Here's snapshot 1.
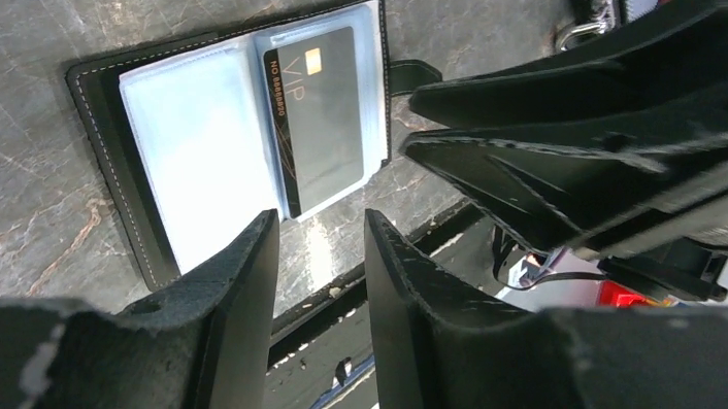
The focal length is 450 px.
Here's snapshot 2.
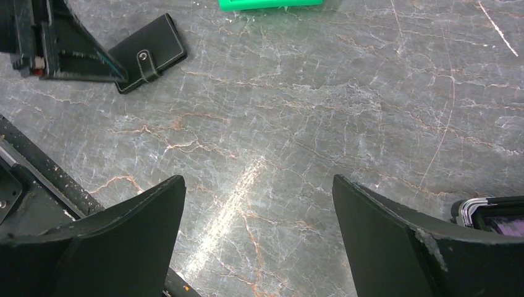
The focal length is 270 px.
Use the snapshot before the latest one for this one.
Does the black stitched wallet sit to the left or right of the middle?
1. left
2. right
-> 1. left
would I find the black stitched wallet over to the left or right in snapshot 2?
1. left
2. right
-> 1. left
